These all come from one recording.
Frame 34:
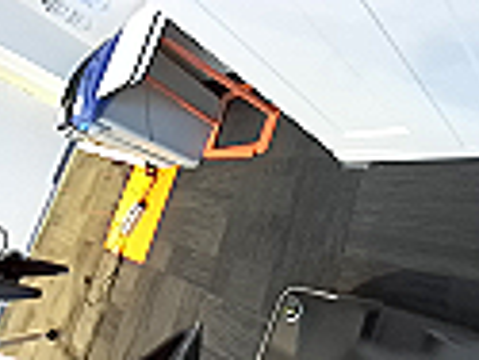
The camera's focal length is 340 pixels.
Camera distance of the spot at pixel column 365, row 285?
38.9in
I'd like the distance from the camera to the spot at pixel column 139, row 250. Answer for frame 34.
77.4in
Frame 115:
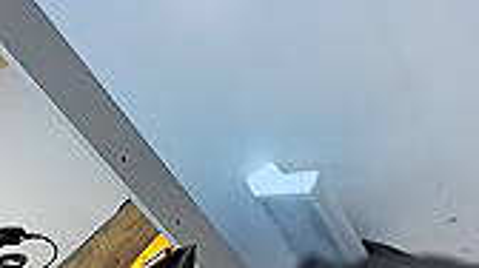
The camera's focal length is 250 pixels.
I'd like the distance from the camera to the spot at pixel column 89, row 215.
78.1in
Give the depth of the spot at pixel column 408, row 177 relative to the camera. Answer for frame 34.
40.2in
